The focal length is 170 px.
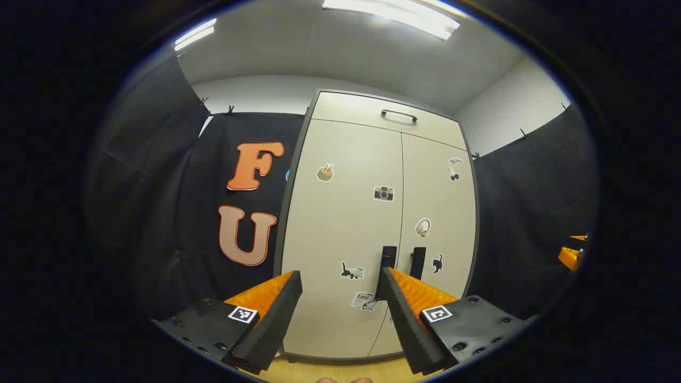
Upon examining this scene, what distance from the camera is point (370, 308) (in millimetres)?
311

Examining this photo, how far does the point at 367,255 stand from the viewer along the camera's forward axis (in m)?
0.345

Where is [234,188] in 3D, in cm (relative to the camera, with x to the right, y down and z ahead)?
(-54.0, -3.3, 75.6)

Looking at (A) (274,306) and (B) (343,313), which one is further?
(B) (343,313)

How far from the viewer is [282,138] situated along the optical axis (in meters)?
0.863

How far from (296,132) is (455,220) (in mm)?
886

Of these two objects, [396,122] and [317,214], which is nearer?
[317,214]

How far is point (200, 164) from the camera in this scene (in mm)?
737

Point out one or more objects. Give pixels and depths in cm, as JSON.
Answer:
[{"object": "black handle", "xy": [400, 113], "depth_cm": 46.2}, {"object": "beige double-door shoe cabinet", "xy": [350, 223], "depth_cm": 36.0}]

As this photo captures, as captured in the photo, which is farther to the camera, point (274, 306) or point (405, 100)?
point (405, 100)

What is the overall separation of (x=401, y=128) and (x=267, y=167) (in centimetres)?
66.0

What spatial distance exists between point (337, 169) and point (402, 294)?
0.334m

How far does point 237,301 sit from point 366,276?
1.031 feet

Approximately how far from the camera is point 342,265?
1.106 feet

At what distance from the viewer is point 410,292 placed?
0.315ft

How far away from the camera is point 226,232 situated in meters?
0.702

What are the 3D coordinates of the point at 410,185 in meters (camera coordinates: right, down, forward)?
(0.174, -0.023, 0.391)

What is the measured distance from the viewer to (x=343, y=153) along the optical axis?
40.5cm
